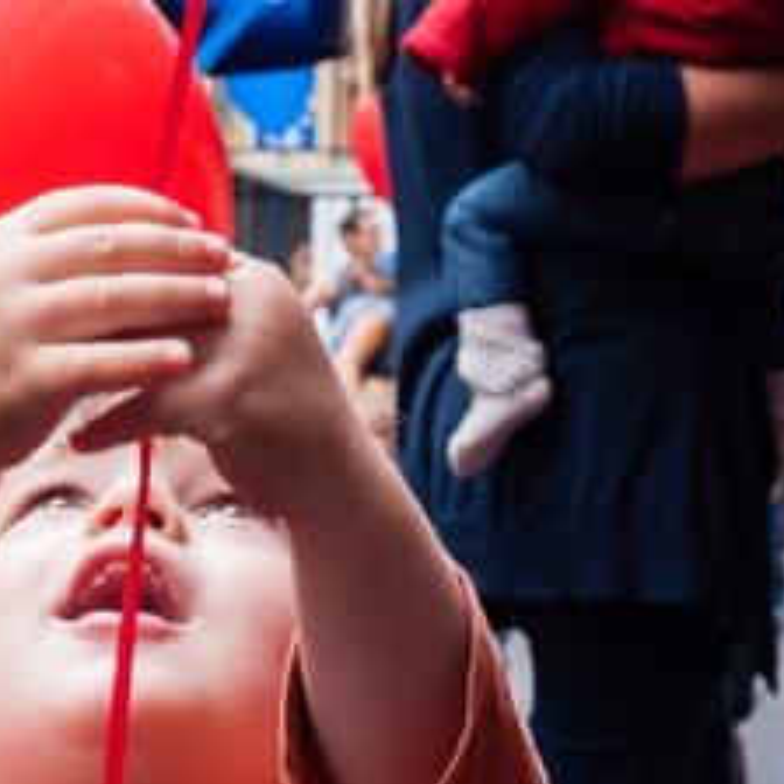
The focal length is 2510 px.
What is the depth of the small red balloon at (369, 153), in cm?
563.7
